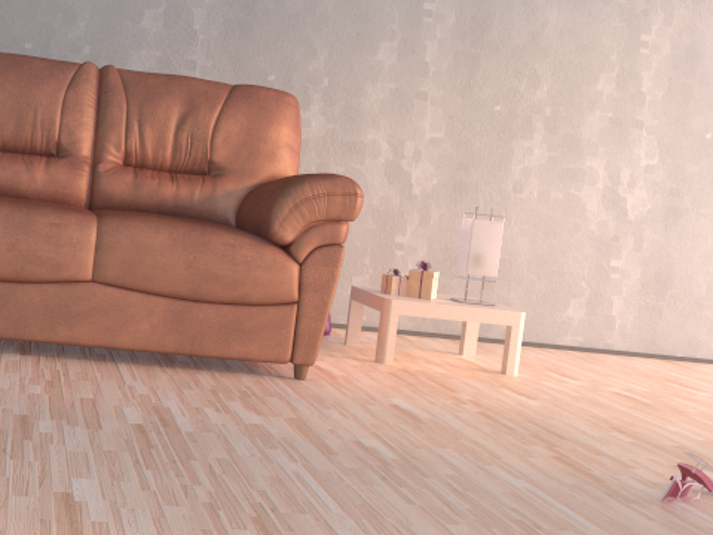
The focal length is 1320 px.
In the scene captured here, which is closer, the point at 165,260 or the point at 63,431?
the point at 63,431

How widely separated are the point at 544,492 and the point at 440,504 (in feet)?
1.12

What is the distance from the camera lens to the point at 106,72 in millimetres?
4703

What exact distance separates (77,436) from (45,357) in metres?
1.15

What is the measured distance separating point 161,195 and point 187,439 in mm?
1709

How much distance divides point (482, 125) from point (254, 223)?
2021mm

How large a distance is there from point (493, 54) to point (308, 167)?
3.27 feet

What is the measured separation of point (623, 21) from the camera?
6.15 meters

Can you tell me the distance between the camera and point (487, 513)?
8.57 ft

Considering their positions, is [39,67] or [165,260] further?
[39,67]

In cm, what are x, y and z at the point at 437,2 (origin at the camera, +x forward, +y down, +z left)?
(593, -118, -36)

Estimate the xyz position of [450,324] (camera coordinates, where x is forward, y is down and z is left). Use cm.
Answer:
(607, 26, -43)

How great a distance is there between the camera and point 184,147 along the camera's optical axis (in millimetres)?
4671

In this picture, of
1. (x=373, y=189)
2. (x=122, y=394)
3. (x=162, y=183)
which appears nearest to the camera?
(x=122, y=394)

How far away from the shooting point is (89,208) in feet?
14.9

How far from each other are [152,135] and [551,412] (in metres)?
1.69

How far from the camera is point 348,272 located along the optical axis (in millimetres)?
5926

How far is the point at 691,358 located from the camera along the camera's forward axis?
6.37 m

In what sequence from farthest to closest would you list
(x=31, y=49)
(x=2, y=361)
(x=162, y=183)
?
(x=31, y=49) → (x=162, y=183) → (x=2, y=361)

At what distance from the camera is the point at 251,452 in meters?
2.91

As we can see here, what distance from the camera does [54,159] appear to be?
4.51m

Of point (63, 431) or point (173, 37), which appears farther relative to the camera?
point (173, 37)

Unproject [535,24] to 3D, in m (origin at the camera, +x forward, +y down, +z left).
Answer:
(6.05, -1.10, -0.81)
